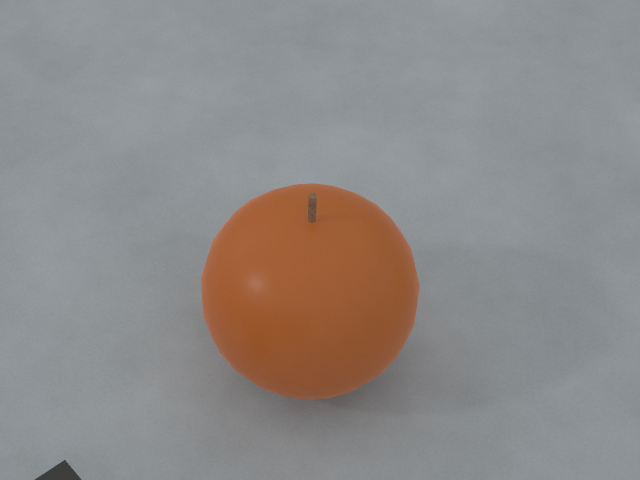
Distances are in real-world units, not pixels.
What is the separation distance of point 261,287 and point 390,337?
1.72 inches

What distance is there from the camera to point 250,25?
1.709 ft

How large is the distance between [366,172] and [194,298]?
0.310 ft

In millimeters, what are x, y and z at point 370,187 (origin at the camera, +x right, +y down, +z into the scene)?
(20, -21, 446)

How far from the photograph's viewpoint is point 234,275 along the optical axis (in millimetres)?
338

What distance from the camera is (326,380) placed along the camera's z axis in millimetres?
342

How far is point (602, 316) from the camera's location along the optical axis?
40.2 centimetres

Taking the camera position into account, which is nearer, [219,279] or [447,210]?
[219,279]

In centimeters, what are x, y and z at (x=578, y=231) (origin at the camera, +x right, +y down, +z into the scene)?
(10.1, -0.3, 43.2)

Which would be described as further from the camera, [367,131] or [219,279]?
[367,131]

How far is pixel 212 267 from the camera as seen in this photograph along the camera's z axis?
0.349 metres

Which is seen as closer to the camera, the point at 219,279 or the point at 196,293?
the point at 219,279

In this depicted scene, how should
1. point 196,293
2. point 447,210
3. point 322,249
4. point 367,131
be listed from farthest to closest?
1. point 367,131
2. point 447,210
3. point 196,293
4. point 322,249

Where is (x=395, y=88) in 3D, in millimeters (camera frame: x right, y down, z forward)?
(33, -67, 491)

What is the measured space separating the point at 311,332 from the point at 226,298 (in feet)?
0.096

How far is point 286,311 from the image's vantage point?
33.0cm

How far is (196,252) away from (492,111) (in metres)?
0.149

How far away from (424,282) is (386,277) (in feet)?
0.248

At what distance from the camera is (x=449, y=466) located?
357mm

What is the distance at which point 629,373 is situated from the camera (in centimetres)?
38.5

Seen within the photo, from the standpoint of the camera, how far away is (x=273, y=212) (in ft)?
1.131

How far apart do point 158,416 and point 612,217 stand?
195 mm

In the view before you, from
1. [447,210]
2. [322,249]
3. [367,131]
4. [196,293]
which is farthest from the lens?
[367,131]
